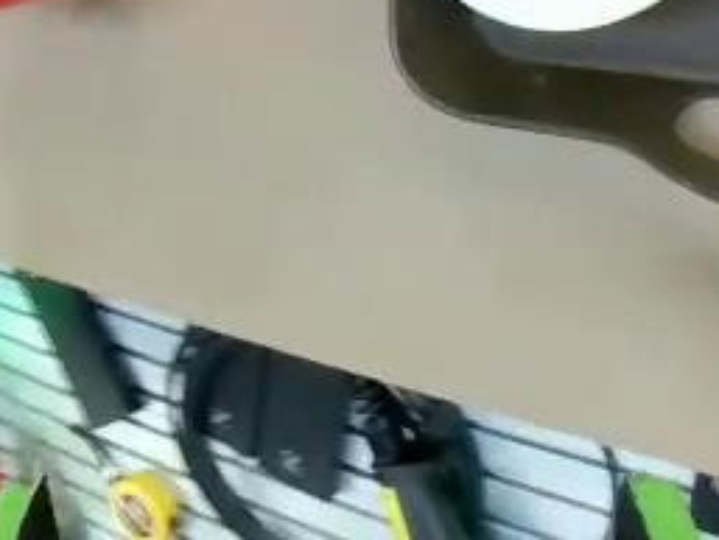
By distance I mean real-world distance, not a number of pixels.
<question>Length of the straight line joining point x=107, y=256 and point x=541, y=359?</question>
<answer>237 millimeters</answer>
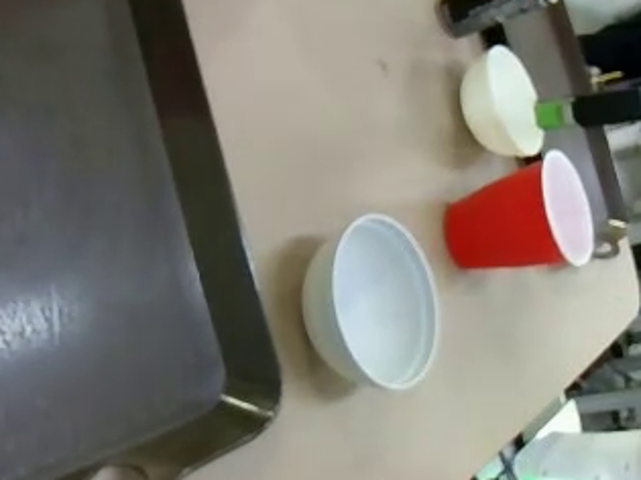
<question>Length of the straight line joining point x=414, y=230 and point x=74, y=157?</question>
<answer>313 millimeters</answer>
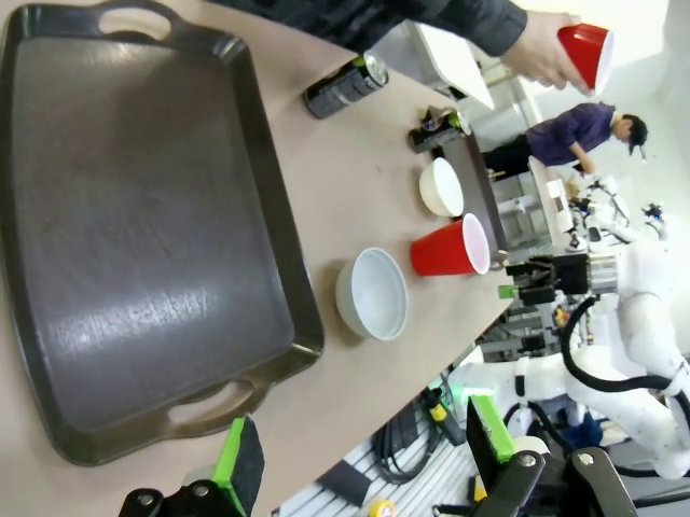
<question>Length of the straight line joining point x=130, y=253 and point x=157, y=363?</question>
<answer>92 millimeters</answer>
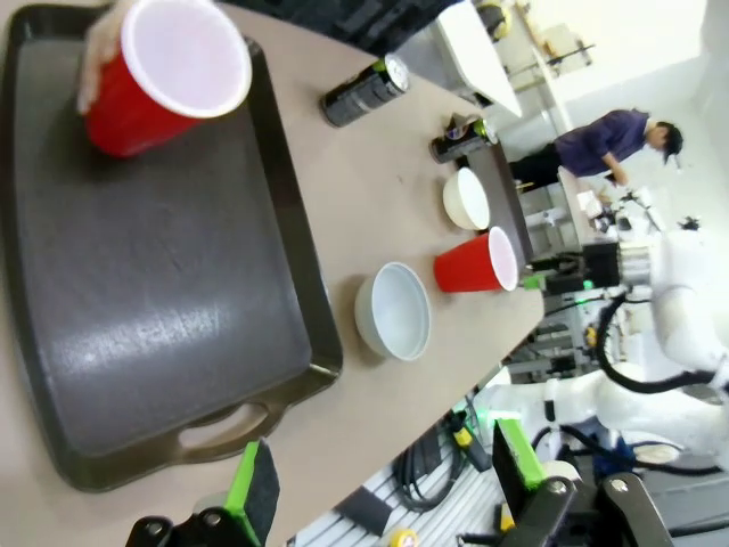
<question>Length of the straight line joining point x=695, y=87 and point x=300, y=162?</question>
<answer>4093 millimeters</answer>
